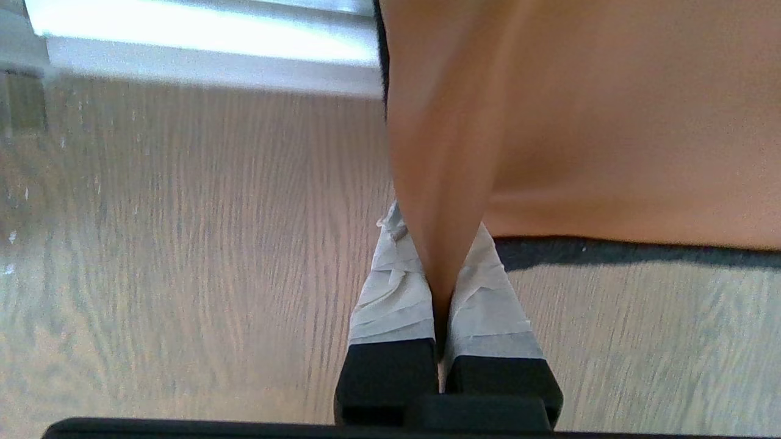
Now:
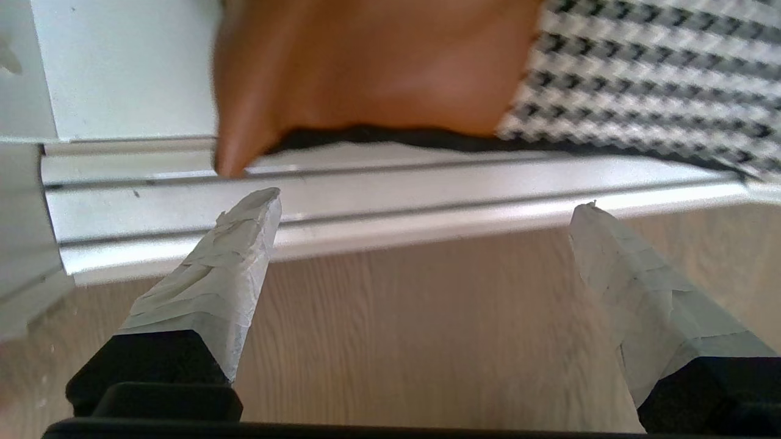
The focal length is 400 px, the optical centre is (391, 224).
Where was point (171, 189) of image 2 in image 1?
out of view
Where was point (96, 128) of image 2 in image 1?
out of view
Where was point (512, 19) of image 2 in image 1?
out of view
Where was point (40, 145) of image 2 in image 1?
out of view
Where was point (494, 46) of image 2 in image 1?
out of view
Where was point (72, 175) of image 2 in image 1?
out of view
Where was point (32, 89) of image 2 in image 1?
out of view
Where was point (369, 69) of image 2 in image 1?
out of view
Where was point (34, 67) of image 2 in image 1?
out of view
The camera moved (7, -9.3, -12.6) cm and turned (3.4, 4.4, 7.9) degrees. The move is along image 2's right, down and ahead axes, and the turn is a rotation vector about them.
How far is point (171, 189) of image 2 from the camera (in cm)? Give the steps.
Match in image 1: out of view, so can't triangulate
Depth by eye ≈ 31.8 cm
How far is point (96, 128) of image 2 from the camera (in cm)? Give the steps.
Match in image 1: out of view, so can't triangulate
Depth by eye ≈ 28.7 cm
